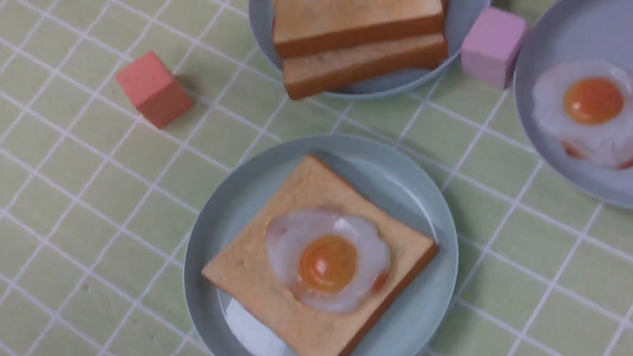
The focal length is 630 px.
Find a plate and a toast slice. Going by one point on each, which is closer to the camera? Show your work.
Plate: pixel (385, 175), depth ~ 44.8 cm
Toast slice: pixel (322, 334), depth ~ 40.5 cm
Compare the depths: 40.5 < 44.8
Closer to the camera: toast slice
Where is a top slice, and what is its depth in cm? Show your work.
Location: (319, 25)
Edge pixels: (273, 29), (443, 29)
Apparent span = 443 - 273 = 170 px
Real span ~ 11.7 cm
Depth = focal length * real span / apparent span = 630 * 11.7 / 170 = 43.4 cm
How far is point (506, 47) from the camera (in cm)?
42.6
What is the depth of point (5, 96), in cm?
53.4
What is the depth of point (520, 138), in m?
0.443
